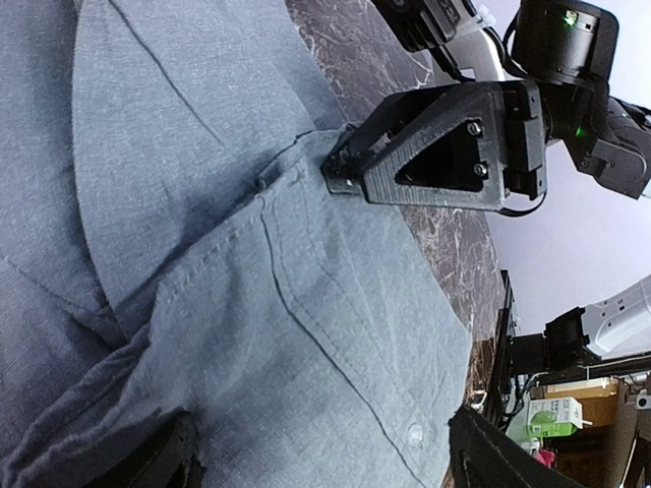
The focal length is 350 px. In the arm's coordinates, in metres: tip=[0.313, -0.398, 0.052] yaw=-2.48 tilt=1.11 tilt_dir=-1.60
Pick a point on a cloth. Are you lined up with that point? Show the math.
Cloth: at (186, 269)
Spot straight below the gripper: (255, 419)
Error right in the picture ~ -0.031 m
Error up in the picture ~ 0.048 m
Picture right, in the arm's axes = (cos(yaw), sin(yaw)) = (cos(-2.48), sin(-2.48)) = (-0.789, -0.614)
Picture up, in the arm's axes = (-sin(yaw), cos(yaw)) = (0.614, -0.789)
Move = error right * picture right + error up * picture up = -0.031 * (-0.789, -0.614) + 0.048 * (0.614, -0.789) = (0.054, -0.019) m
Target = tip + move = (0.313, -0.398) + (0.054, -0.019) = (0.367, -0.417) m
Distance to move = sqrt(0.054**2 + (-0.019)**2) = 0.057 m
Lined up (within 0.02 m)? 0.057 >= 0.02, so no
